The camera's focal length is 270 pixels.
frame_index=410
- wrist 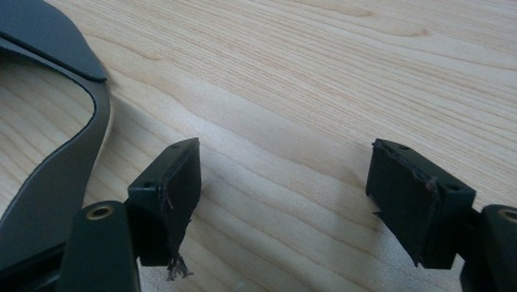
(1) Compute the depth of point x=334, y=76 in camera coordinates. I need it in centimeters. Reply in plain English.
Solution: That's 13.5 centimetres.
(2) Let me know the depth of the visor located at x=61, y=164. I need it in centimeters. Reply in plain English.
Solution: Approximately 9.0 centimetres.
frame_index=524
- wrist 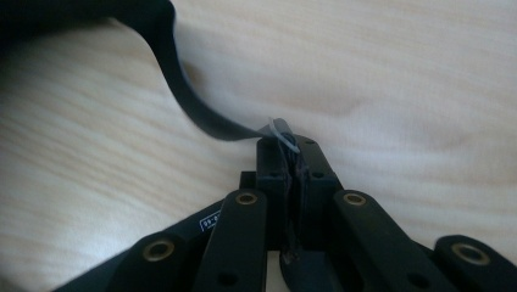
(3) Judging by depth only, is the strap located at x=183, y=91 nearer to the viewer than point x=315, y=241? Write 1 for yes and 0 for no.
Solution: 0
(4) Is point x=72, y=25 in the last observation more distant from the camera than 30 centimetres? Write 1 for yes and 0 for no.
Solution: 0
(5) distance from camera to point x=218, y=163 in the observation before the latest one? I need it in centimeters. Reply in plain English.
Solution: I'd estimate 11.2 centimetres.
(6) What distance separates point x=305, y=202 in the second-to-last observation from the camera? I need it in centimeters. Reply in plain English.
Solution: Maybe 10.4 centimetres.
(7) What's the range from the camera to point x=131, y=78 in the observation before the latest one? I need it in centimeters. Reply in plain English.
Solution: Estimated at 13.6 centimetres.
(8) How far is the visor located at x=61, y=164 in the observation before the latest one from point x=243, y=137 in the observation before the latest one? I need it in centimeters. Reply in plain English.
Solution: Looks like 6.8 centimetres.
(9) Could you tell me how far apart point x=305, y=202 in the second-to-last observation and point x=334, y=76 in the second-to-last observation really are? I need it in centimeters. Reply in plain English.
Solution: Around 6.9 centimetres.
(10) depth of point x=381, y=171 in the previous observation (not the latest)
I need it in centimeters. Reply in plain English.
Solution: I'd estimate 8.5 centimetres.
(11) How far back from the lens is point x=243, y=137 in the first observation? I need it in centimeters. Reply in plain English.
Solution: Estimated at 11.9 centimetres.
